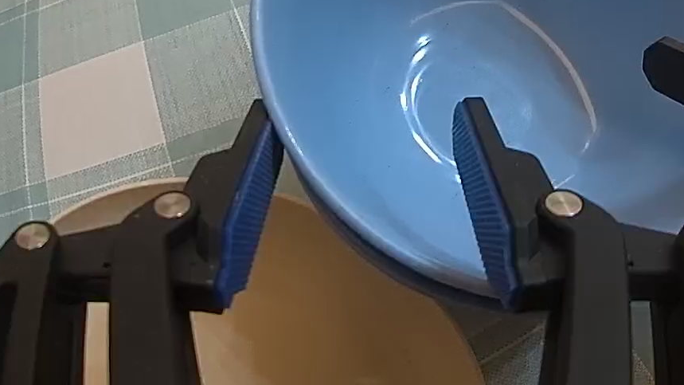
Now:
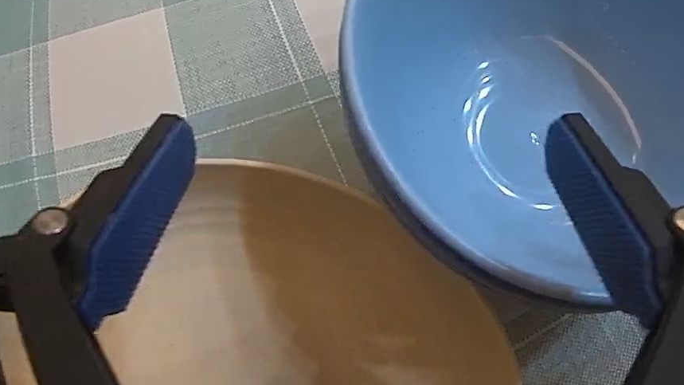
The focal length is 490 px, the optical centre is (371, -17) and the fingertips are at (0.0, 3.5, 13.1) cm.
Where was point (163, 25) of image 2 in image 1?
[143, 58]
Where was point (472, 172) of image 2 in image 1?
[417, 159]
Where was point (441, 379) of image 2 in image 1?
out of view
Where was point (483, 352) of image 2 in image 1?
[446, 364]
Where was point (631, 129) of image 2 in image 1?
[587, 105]
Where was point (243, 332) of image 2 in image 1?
[213, 349]
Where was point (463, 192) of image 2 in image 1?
[405, 182]
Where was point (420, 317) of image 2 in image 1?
[379, 330]
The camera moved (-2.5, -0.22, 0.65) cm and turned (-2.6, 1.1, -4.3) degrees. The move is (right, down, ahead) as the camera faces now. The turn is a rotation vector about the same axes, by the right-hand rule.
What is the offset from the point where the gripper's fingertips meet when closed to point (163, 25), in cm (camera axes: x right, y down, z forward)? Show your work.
In image 1: (143, 58)
Lens distortion: too large to triangulate
Depth: about 25.7 cm
Right of the camera: about -11.7 cm
Down from the camera: about 2.4 cm
From the fingertips = (right, down, depth) - fingertips = (-11.7, 2.4, 25.7) - (0.0, 3.5, 13.1) = (-11.7, -1.1, 12.6) cm
If I closed now, would that point be between the fingertips? no
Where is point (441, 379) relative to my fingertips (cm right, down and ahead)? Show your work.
In image 1: out of view, so can't triangulate
Depth: about 13.8 cm
Right of the camera: about 2.6 cm
Down from the camera: about 14.8 cm
From the fingertips = (right, down, depth) - fingertips = (2.6, 14.8, 13.8) - (0.0, 3.5, 13.1) = (2.6, 11.3, 0.7) cm
If I closed now, would that point be between the fingertips? no
